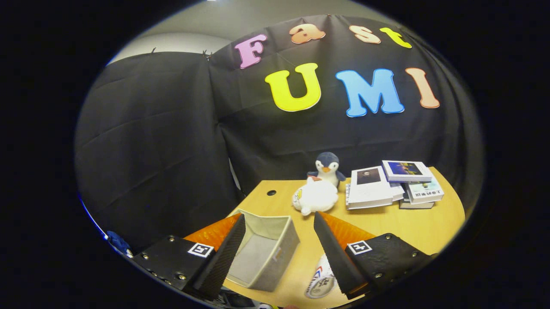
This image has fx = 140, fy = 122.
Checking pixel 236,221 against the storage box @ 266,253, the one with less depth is pixel 236,221.
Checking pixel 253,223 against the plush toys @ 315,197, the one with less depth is pixel 253,223.
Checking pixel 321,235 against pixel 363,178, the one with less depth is pixel 321,235.
